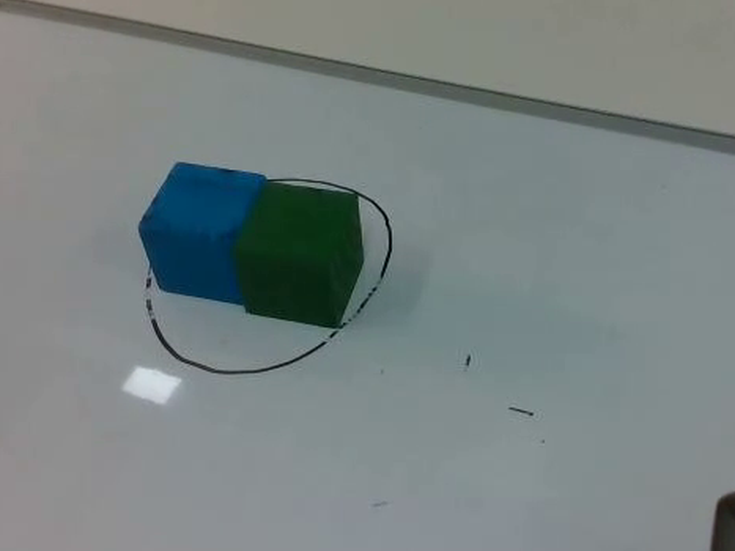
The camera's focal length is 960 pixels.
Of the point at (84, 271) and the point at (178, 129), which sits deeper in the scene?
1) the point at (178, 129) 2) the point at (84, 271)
1

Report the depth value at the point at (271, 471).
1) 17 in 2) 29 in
1

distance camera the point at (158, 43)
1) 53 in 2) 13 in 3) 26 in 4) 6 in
3

